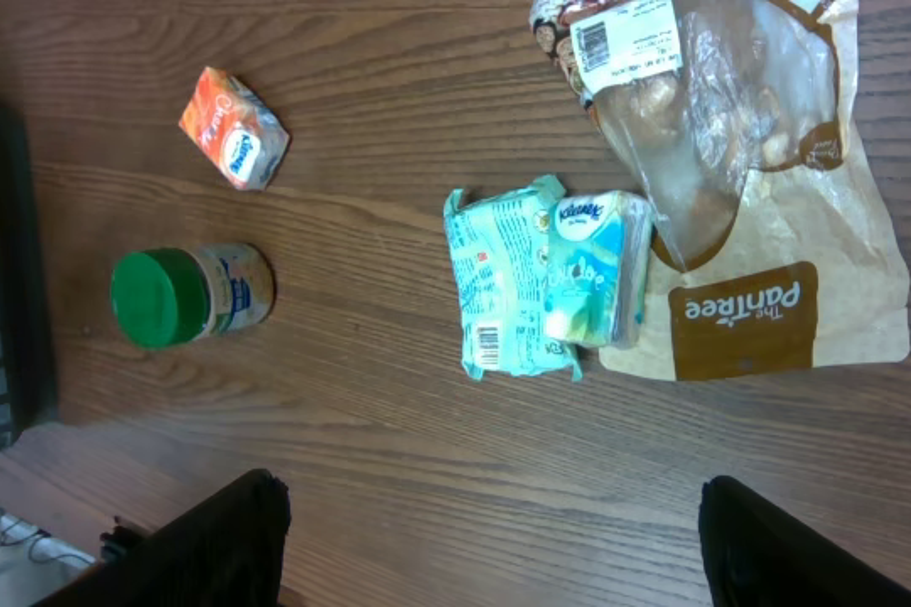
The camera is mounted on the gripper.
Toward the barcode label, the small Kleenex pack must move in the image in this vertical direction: up.
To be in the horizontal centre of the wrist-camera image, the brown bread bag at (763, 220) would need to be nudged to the left.
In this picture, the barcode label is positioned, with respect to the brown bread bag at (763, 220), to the left.
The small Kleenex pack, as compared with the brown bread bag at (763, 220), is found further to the left in the image.
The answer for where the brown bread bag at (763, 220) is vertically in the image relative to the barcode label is down.
